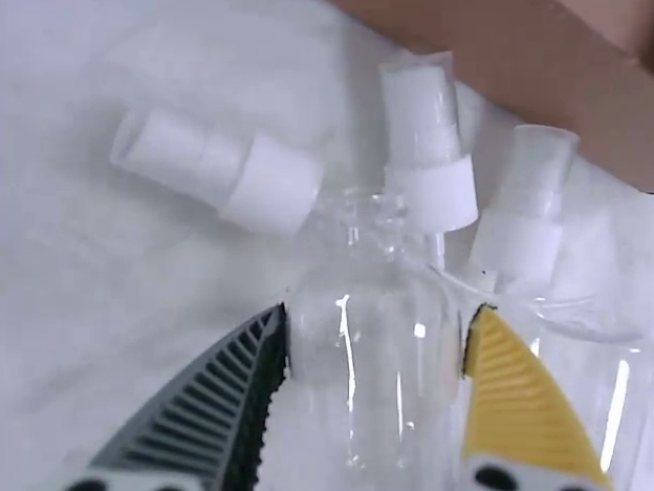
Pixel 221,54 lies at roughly 5.6 inches from the camera.
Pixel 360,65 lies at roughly 6.0 inches from the camera.
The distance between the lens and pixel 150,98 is 5.4 inches.
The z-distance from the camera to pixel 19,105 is 5.0 inches.
